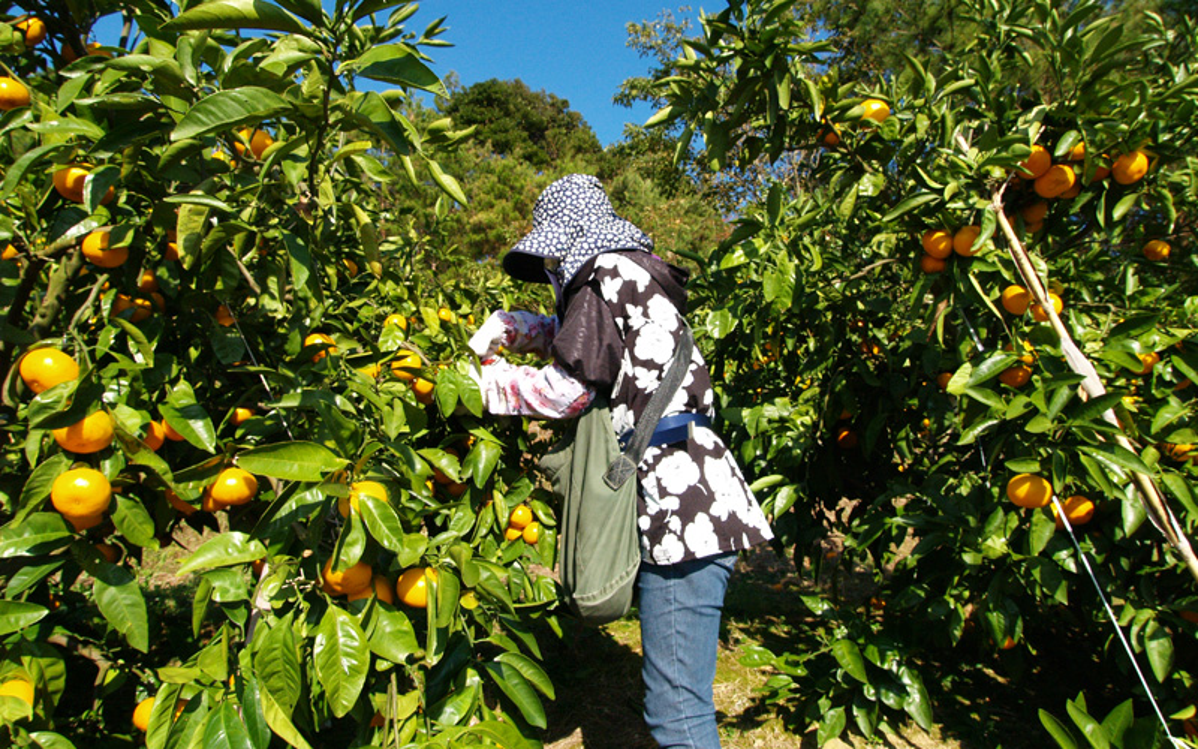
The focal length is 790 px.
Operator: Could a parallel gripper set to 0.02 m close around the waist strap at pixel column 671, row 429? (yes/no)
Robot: no
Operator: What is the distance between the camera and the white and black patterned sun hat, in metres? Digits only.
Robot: 1.72
